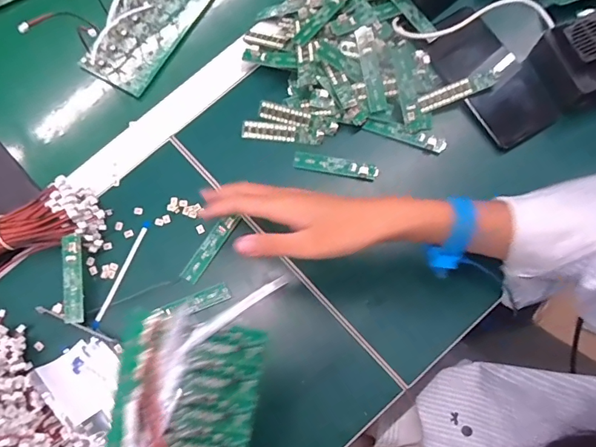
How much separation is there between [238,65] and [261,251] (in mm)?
254

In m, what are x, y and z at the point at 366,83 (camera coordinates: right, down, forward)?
(0.067, -0.138, 0.466)

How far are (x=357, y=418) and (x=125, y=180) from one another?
1.090 feet

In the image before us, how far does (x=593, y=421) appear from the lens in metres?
0.321

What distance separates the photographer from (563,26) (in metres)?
0.456

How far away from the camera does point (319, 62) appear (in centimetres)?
46.1

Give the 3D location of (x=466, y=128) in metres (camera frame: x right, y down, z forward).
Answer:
(0.167, -0.092, 0.468)

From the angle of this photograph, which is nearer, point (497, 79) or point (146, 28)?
point (497, 79)

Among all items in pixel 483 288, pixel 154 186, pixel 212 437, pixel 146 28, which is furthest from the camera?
pixel 146 28

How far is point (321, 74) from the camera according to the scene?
459 millimetres

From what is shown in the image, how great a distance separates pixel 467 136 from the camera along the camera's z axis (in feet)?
1.529

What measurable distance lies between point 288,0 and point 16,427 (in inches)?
19.96

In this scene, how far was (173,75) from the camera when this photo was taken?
0.498 m

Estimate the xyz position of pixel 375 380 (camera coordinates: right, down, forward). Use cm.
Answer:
(7.0, 14.6, 39.7)

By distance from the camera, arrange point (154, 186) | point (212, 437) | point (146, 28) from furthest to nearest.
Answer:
point (146, 28)
point (154, 186)
point (212, 437)

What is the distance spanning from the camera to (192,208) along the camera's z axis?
0.447 metres

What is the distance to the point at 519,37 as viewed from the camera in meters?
0.485

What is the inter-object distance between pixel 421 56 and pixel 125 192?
334mm

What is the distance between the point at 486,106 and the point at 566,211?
158 mm

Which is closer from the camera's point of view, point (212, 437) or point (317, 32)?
point (212, 437)

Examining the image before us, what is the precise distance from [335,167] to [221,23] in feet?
0.715

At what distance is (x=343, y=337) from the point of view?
1.350 feet

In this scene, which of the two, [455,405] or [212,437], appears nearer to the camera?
[212,437]
